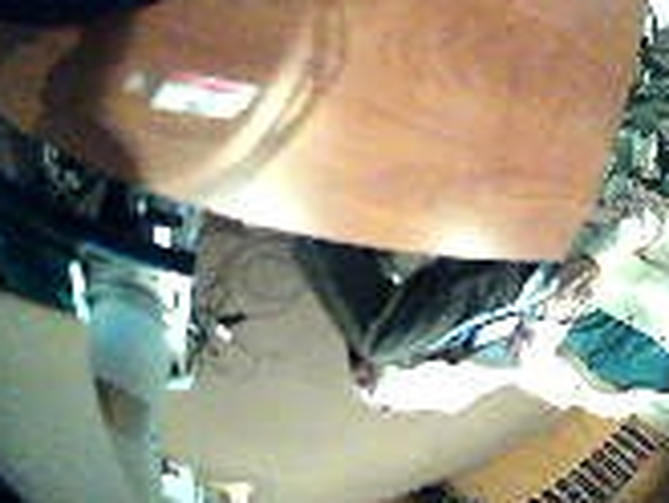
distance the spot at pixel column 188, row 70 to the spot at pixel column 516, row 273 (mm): 731
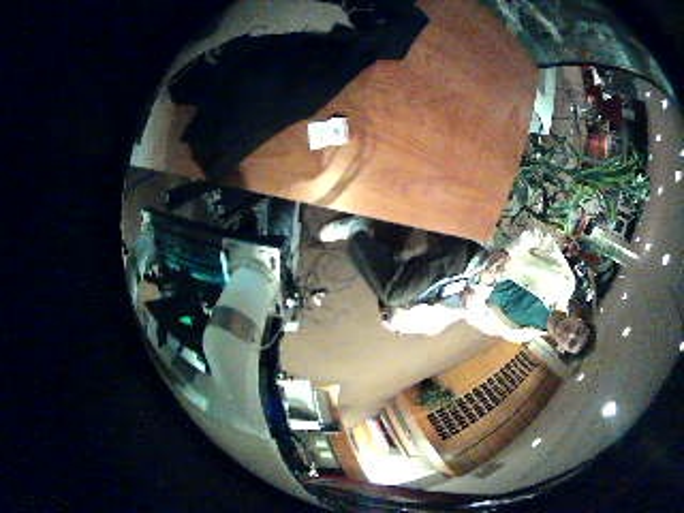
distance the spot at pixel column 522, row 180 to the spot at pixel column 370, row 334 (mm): 1826
